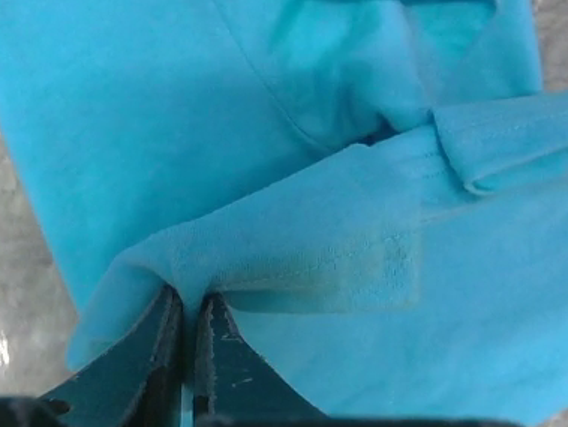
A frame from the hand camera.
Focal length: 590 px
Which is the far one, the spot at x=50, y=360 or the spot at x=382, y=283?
The spot at x=50, y=360.
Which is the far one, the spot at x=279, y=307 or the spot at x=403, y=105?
The spot at x=403, y=105.
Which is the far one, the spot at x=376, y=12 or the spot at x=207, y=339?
The spot at x=376, y=12.
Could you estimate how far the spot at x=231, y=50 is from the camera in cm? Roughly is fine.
About 21 centimetres.
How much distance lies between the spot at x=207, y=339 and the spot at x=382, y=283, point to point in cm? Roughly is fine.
About 6 centimetres.
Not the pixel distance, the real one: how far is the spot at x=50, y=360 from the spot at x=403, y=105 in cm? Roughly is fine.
About 15 centimetres.
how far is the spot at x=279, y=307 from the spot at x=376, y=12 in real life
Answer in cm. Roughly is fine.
About 11 centimetres.
